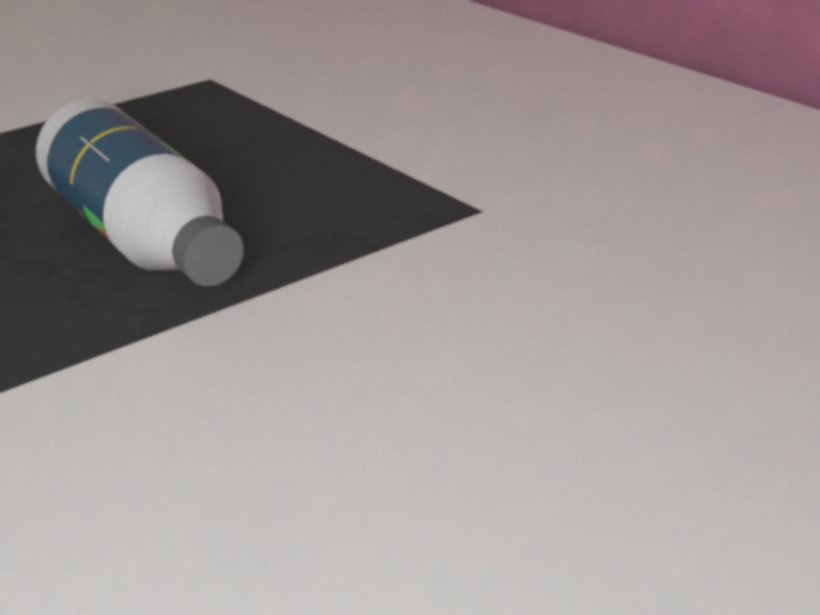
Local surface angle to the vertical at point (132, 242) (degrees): 7 degrees
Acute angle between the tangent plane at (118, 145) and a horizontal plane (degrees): 15 degrees
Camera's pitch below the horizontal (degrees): 30 degrees
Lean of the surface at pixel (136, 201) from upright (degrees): 37 degrees
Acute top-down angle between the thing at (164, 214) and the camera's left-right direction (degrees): 56 degrees
